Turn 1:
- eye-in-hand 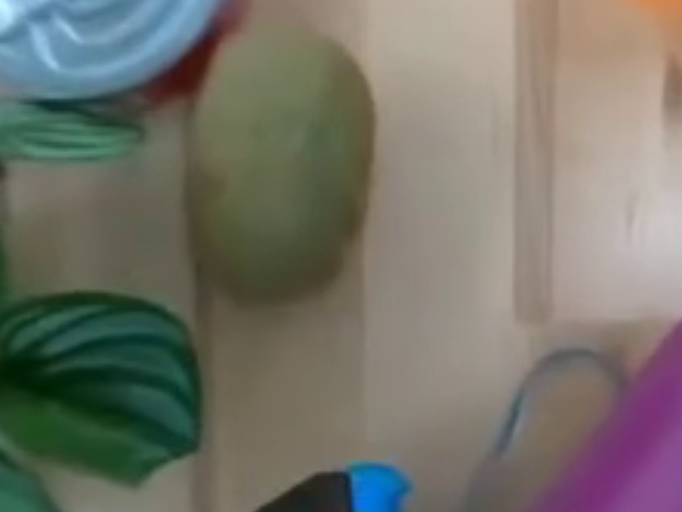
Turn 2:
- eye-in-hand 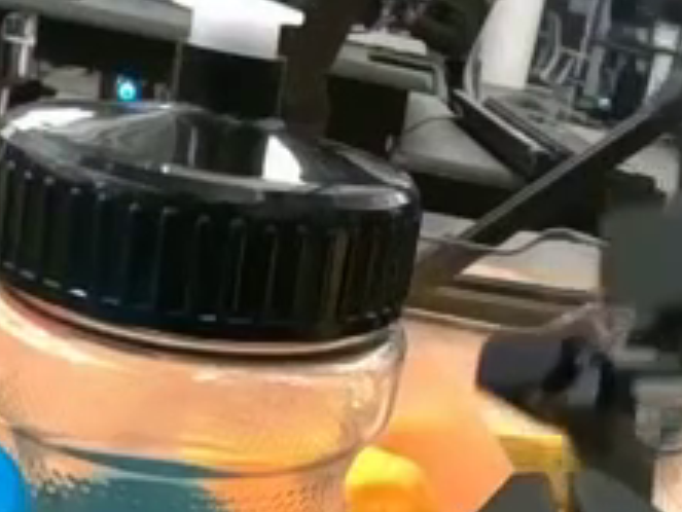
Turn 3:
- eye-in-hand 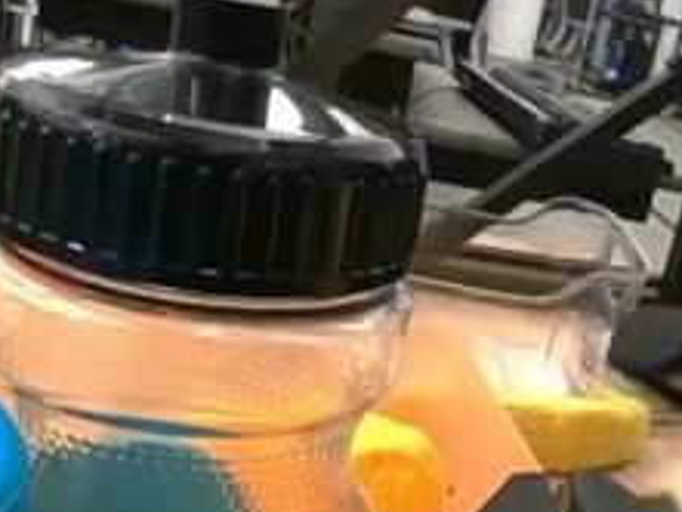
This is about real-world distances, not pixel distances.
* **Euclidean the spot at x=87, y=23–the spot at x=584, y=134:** 58 cm
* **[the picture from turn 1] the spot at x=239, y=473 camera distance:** 29 cm
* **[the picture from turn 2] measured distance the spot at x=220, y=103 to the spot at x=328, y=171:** 2 cm
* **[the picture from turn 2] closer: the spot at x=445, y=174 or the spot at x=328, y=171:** The spot at x=328, y=171
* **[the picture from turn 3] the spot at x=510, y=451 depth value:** 40 cm
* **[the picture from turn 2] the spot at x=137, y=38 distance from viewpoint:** 109 cm
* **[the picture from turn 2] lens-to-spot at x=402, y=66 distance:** 114 cm
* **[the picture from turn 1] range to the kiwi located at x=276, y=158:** 25 cm
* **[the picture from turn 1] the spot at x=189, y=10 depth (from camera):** 27 cm
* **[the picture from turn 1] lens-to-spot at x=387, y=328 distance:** 29 cm
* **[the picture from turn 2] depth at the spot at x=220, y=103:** 16 cm
